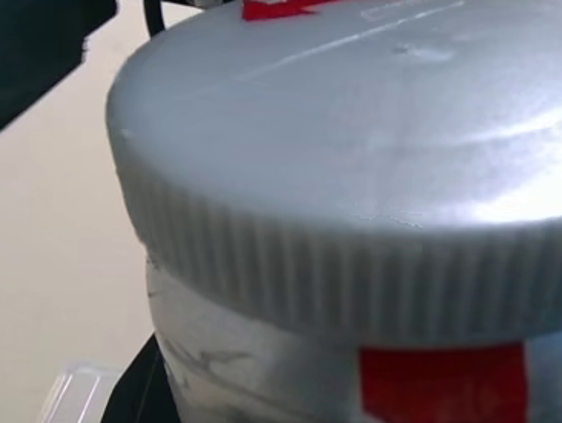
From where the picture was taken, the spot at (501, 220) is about 0.05 m away.
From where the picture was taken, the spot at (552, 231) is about 0.05 m away.
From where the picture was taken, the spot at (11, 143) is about 0.43 m away.
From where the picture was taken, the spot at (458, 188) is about 0.05 m away.
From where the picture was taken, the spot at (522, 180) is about 0.05 m away.
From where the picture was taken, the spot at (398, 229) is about 0.05 m away.
